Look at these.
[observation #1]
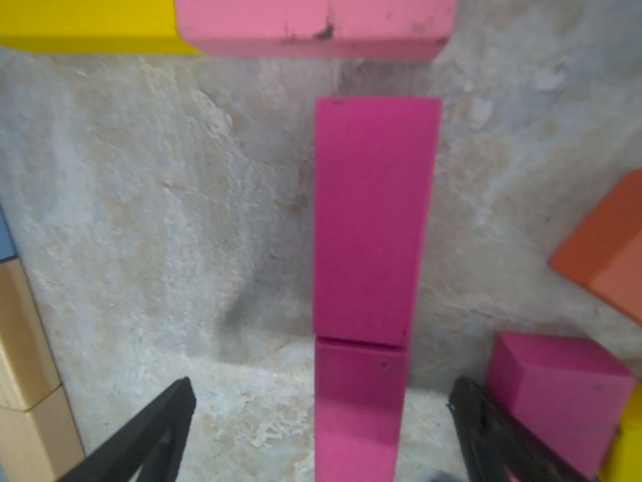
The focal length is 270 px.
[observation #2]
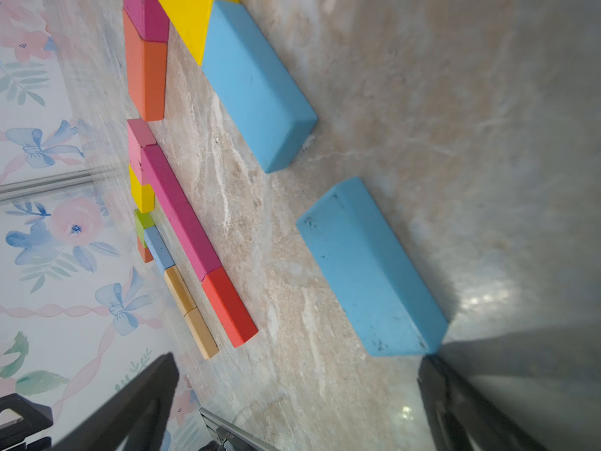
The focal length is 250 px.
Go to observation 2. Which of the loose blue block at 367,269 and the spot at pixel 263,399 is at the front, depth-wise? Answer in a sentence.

The loose blue block at 367,269 is nearer.

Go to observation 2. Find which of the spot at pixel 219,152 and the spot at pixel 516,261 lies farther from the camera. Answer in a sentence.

The spot at pixel 219,152 is farther.

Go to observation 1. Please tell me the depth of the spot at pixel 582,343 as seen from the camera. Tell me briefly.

Roughly 3.2 inches from the viewpoint.

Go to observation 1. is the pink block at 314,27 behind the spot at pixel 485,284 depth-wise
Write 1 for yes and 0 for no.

0

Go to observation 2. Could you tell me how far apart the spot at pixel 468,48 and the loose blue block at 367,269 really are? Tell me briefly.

Roughly 2.5 inches.

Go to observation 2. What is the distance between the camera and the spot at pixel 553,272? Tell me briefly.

Roughly 2.4 inches.

